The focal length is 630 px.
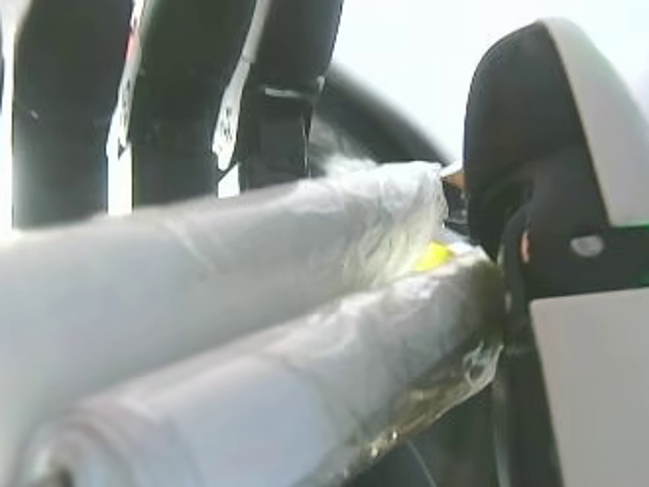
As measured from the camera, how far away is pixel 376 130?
320 mm

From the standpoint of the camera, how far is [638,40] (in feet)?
0.558

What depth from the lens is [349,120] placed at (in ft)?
1.038

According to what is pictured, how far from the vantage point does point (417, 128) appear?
0.978 ft

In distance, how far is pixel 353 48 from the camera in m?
0.264
